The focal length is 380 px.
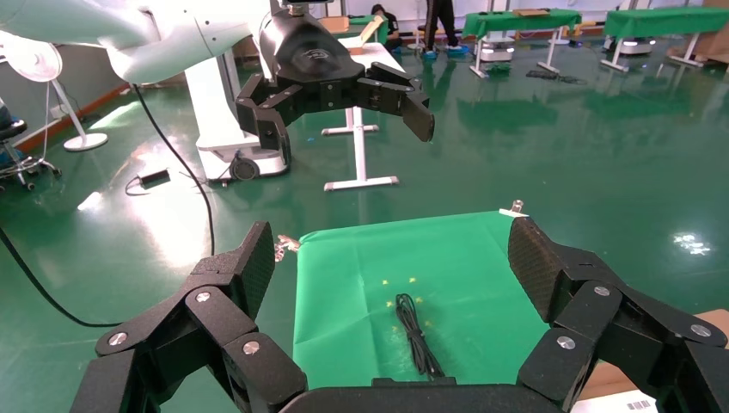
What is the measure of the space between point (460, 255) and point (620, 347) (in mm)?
781

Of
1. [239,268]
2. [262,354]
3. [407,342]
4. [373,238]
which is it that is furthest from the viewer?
[373,238]

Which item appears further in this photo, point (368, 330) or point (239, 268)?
point (368, 330)

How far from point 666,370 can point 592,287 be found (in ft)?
0.077

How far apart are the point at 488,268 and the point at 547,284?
2.435 feet

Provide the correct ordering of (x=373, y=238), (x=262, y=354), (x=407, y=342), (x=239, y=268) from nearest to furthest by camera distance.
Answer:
(x=262, y=354), (x=239, y=268), (x=407, y=342), (x=373, y=238)

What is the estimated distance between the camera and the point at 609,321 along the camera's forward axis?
0.088 m

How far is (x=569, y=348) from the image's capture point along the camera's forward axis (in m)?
0.079

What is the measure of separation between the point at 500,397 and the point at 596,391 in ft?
2.136

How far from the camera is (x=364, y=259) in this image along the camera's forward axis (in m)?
0.859

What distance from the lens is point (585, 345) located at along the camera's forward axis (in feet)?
0.262

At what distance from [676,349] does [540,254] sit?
0.045 m

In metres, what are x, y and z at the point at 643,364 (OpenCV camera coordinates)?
(0.070, 0.039, 0.093)

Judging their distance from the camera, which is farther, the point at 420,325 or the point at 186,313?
the point at 420,325

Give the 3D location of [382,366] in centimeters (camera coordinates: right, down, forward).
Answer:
(2.6, 26.4, 63.5)

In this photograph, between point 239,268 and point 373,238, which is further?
point 373,238

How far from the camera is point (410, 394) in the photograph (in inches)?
2.64

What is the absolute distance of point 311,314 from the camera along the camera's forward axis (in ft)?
2.390

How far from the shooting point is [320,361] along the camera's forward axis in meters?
0.644

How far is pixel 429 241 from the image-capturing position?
906 millimetres

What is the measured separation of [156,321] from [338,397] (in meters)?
0.054

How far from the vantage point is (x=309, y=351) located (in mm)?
661

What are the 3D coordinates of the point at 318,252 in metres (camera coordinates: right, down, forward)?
(-0.114, 0.098, 0.880)
